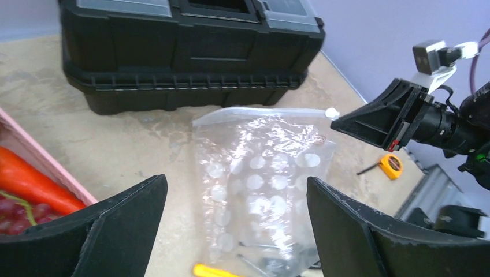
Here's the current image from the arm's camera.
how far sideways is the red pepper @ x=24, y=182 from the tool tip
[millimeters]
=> left: 287
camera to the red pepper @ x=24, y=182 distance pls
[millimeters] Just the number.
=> 325
